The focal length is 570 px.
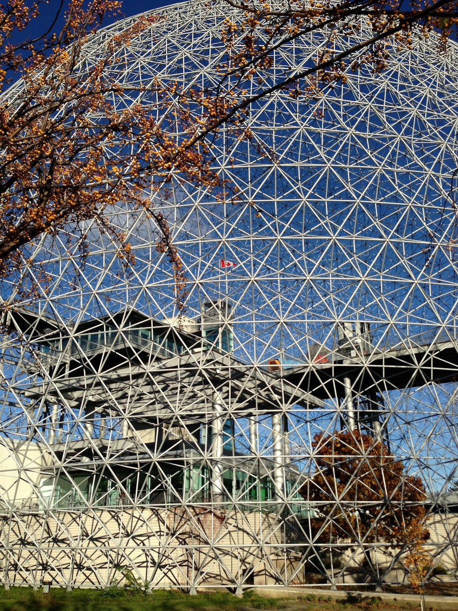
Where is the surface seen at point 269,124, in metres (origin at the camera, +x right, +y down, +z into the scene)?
(1.61, -7.26, 22.81)

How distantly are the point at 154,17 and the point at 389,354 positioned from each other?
1424cm

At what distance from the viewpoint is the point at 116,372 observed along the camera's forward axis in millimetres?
20688

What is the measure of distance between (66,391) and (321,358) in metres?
10.6

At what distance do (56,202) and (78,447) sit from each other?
19.0 metres

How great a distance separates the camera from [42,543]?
66.5ft

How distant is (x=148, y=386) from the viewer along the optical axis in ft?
74.6

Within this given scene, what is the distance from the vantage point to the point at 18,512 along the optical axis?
20.0 metres

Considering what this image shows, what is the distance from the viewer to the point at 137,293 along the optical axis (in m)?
19.4

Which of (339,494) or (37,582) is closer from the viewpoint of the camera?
(37,582)

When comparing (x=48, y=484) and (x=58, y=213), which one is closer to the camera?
(x=58, y=213)

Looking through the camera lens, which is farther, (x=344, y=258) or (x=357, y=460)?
(x=344, y=258)

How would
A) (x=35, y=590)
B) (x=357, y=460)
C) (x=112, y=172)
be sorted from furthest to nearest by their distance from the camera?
1. (x=357, y=460)
2. (x=35, y=590)
3. (x=112, y=172)

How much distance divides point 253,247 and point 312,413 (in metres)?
9.33

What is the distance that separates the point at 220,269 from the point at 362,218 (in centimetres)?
801

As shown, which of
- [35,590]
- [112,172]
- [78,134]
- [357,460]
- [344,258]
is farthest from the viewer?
[344,258]

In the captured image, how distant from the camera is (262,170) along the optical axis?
23.1 metres

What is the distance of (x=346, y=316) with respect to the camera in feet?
61.5

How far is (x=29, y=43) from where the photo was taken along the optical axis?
849cm

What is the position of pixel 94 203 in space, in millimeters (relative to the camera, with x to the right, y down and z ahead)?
(-2025, -1533, 8516)

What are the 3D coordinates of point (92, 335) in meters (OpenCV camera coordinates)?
(-6.73, 1.49, 27.92)

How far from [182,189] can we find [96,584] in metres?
14.2

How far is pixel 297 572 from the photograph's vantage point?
1866cm
